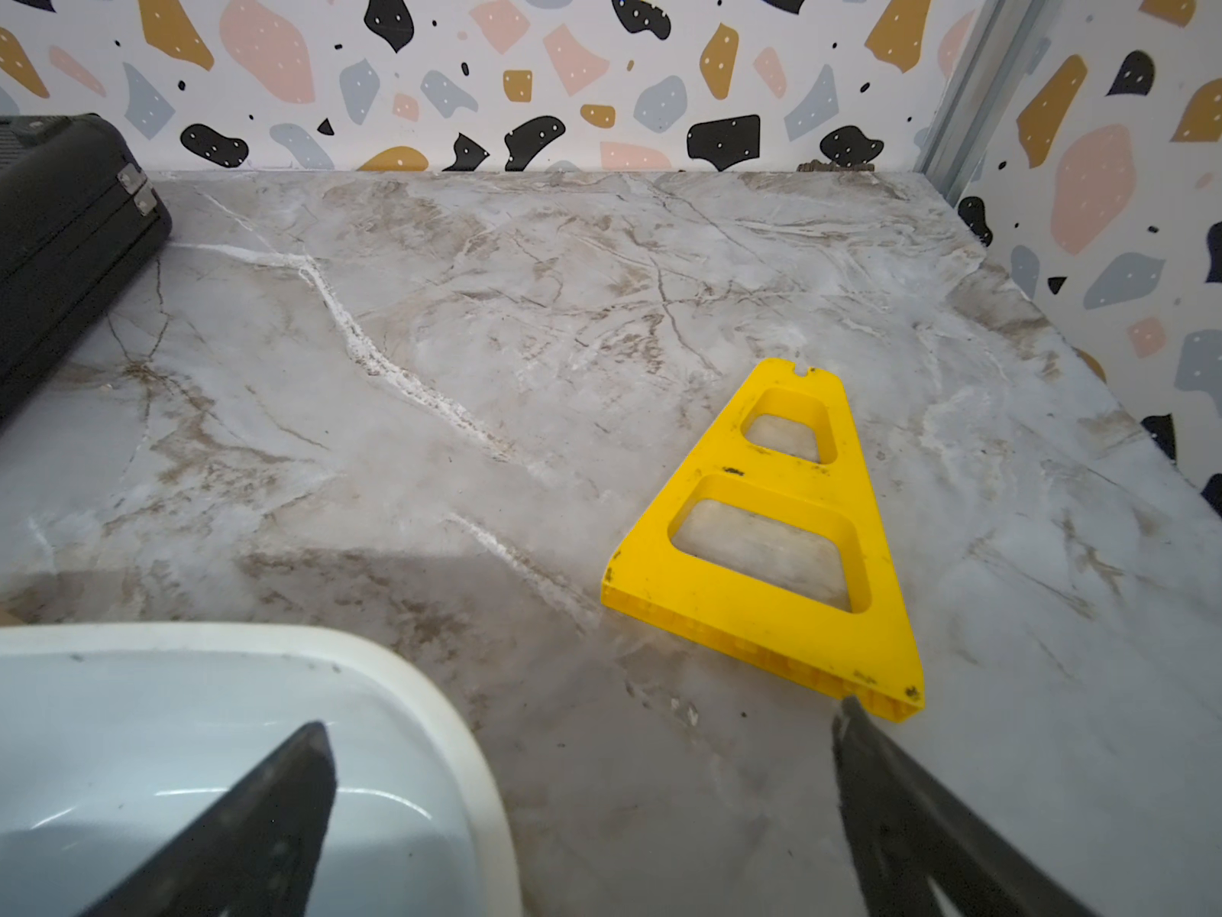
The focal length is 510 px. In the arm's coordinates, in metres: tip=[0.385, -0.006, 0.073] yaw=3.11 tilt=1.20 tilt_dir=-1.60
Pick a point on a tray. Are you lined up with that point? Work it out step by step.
Tray: pixel (221, 639)
Where the gripper would land if lowered vertically: (590, 813)
Gap right in the image ~ -0.072 m
Gap up in the image ~ 0.015 m
Image right, in the arm's axes = (cos(yaw), sin(yaw)) = (cos(3.11), sin(3.11)) = (-1.000, 0.032)
Image up, in the arm's axes = (-sin(yaw), cos(yaw)) = (-0.032, -1.000)
Move = gap right * image right + gap up * image up = -0.072 * (-1.000, 0.032) + 0.015 * (-0.032, -1.000) = (0.072, -0.017) m
Target = tip + move = (0.385, -0.006) + (0.072, -0.017) = (0.457, -0.023) m
Distance to move = sqrt(0.072**2 + (-0.017)**2) = 0.074 m
Lined up (within 0.02 m)? 0.074 >= 0.02, so no
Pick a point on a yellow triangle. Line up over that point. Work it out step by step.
Yellow triangle: pixel (745, 627)
Where the gripper would land if lowered vertically: (590, 813)
Gap right in the image ~ 0.046 m
Gap up in the image ~ 0.042 m
Image right, in the arm's axes = (cos(yaw), sin(yaw)) = (cos(3.11), sin(3.11)) = (-1.000, 0.032)
Image up, in the arm's axes = (-sin(yaw), cos(yaw)) = (-0.032, -1.000)
Move = gap right * image right + gap up * image up = 0.046 * (-1.000, 0.032) + 0.042 * (-0.032, -1.000) = (-0.047, -0.041) m
Target = tip + move = (0.385, -0.006) + (-0.047, -0.041) = (0.338, -0.047) m
Distance to move = sqrt((-0.047)**2 + (-0.041)**2) = 0.062 m
Lined up to begin with (within 0.02 m)? 0.062 >= 0.02, so no
